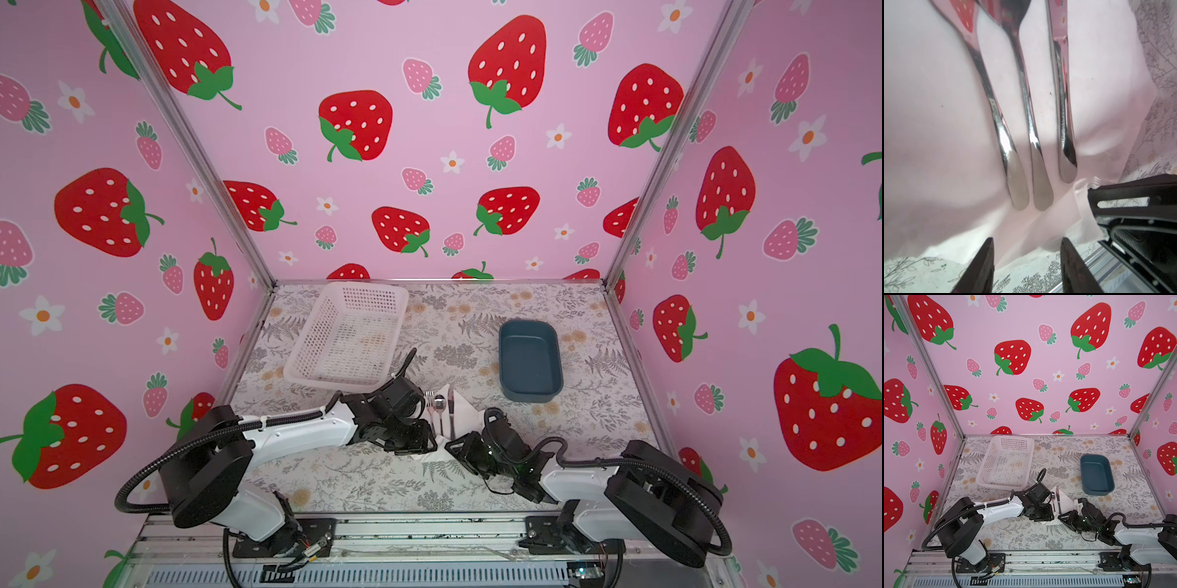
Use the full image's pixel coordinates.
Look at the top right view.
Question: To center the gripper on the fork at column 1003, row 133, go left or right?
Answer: left

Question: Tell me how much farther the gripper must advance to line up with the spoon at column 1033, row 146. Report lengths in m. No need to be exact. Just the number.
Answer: 0.04

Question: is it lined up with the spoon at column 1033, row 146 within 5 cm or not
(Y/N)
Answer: Y

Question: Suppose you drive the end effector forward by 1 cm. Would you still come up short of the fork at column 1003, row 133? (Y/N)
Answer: Y

